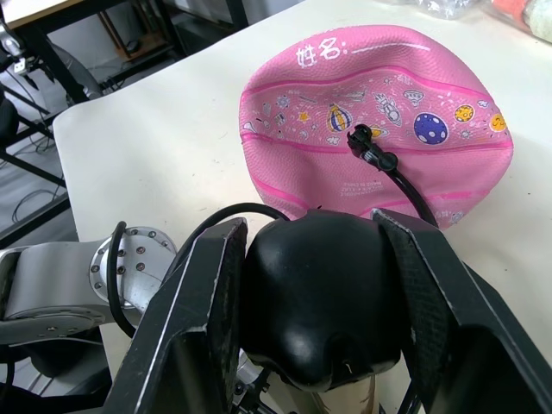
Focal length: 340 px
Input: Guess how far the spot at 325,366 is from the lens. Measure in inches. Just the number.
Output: 2.6
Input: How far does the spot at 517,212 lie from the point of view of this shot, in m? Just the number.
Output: 0.267
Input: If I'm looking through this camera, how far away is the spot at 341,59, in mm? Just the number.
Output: 225
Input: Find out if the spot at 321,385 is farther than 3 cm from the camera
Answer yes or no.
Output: yes
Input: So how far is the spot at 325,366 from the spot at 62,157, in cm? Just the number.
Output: 55.6
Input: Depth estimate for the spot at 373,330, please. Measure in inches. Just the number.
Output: 2.8
